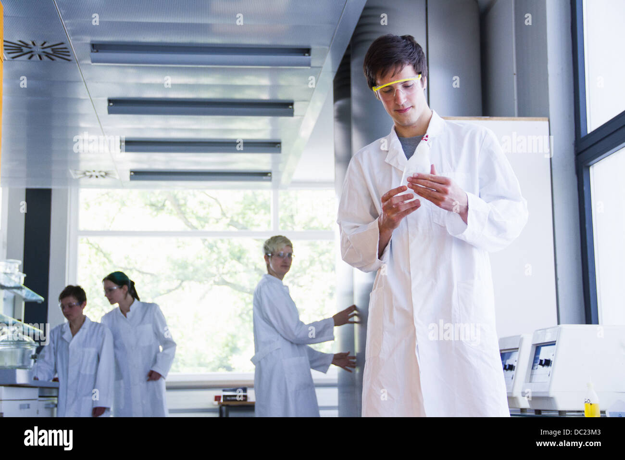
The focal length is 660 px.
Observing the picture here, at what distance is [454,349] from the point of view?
4.98 feet

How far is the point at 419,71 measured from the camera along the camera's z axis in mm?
1768

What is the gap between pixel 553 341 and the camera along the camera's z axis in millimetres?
2086

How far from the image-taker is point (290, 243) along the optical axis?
144 inches

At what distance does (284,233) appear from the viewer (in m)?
7.46

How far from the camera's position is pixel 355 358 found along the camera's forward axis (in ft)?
11.3

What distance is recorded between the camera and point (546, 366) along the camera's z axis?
2094 millimetres

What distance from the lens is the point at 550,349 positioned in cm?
211

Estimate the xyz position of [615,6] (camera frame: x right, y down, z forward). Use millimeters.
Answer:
(1409, -1036, 3051)

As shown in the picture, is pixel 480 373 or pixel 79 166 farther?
pixel 79 166

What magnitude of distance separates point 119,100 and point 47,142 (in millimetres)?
1110

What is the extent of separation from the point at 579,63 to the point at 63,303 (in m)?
3.65

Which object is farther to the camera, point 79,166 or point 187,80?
point 79,166

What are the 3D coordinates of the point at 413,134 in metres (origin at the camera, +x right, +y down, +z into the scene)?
(0.28, -0.27, 1.83)

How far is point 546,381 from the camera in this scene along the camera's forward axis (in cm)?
204

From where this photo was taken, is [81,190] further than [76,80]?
Yes

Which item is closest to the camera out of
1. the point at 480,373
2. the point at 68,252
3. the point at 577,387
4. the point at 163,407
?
the point at 480,373

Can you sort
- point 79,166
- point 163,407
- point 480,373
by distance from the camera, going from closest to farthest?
point 480,373 < point 163,407 < point 79,166

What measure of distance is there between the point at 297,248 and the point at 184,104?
11.6 feet

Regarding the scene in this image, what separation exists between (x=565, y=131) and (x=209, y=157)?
9.37ft

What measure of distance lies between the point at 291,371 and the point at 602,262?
1634 millimetres

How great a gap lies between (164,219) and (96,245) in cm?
78

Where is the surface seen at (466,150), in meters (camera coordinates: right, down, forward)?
(0.41, -0.21, 1.74)
